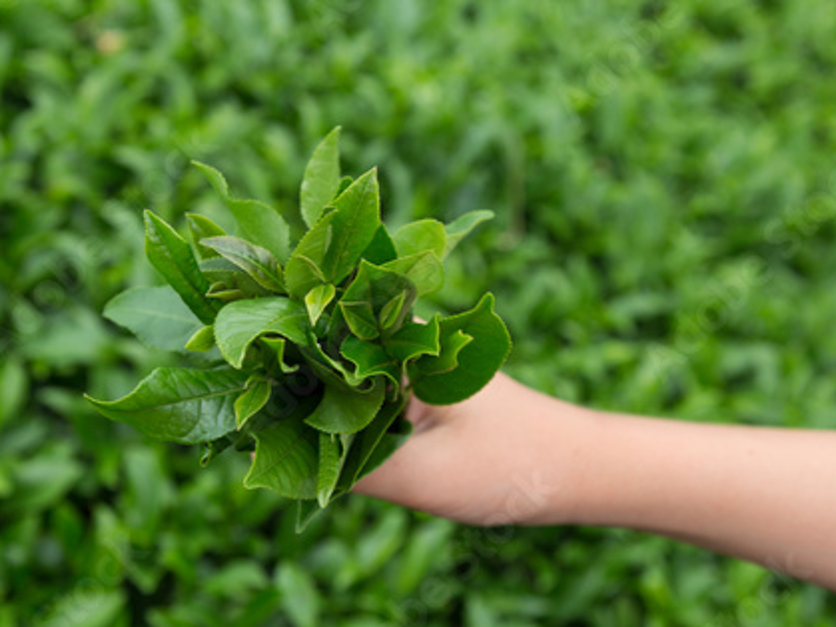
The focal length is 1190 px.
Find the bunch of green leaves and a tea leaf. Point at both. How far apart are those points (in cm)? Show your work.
Bunch of green leaves: at (304, 332), depth ≈ 46.9 cm
Tea leaf: at (180, 404), depth ≈ 47.0 cm
Difference across the image ≈ 5.7 cm
Depth difference = 47.0 − 46.9 = 0.1 cm
Distance = √(difference across the image² + depth difference²) = √(5.7² + 0.1²) = 5.7 cm
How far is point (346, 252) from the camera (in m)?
0.478
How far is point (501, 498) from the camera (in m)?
0.587
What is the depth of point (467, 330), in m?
0.476
